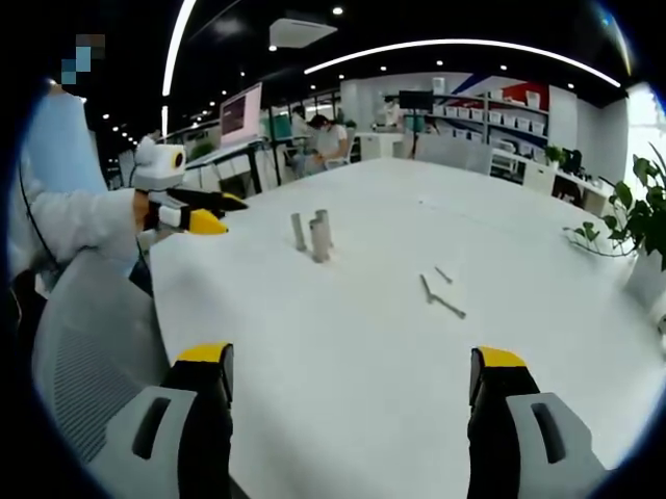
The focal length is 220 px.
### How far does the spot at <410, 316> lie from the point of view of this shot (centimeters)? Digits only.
23.3

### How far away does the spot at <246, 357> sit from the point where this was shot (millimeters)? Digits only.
196

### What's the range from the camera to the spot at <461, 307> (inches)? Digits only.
9.2

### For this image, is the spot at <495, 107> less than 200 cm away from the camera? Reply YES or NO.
NO

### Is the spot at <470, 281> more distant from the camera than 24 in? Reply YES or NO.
NO

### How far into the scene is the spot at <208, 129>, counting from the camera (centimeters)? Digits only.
401.0

